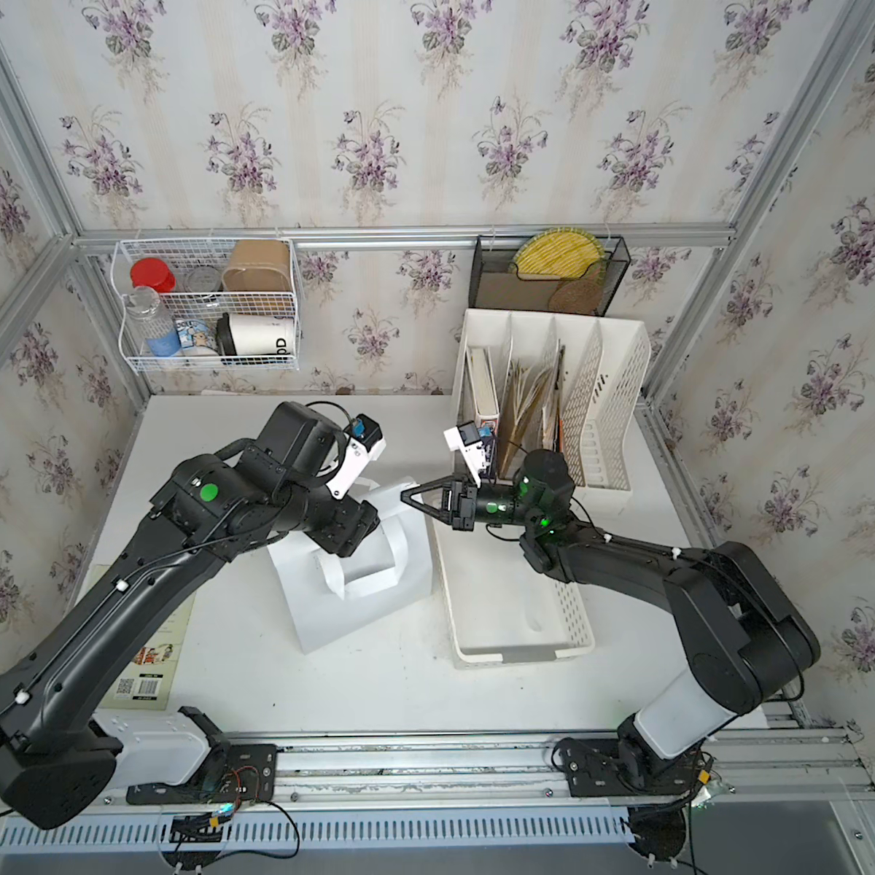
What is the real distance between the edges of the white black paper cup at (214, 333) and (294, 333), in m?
0.137
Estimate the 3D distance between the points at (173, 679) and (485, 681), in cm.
48.6
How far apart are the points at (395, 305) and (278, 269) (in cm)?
29.3
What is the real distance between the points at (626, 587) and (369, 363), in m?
0.773
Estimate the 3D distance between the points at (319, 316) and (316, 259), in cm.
12.2
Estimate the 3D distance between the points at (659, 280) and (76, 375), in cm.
114.6
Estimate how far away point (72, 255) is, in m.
0.937
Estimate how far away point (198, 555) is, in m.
0.415
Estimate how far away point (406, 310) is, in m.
1.117
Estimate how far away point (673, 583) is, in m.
0.486
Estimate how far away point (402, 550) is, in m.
0.736
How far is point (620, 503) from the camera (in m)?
0.981
